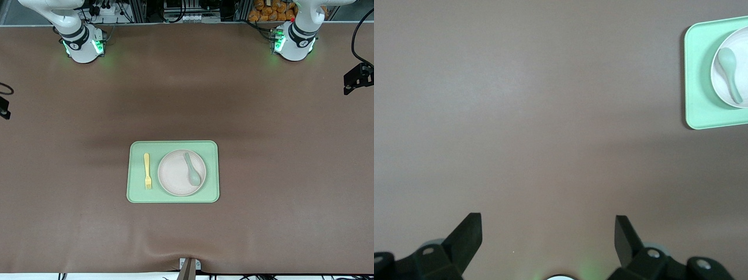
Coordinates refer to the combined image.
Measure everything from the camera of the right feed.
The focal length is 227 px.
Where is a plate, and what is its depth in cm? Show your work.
Pixel: (723, 87)
Endpoints: (729, 35), (729, 104)
Size in pixels = 104 − 35 = 69 px
Real size ≈ 16.8 cm
Distance = focal length × real size / size in pixels = 227 × 16.8 / 69 = 55.3 cm
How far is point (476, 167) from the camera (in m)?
0.641
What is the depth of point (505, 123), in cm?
61.6
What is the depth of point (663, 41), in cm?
56.9
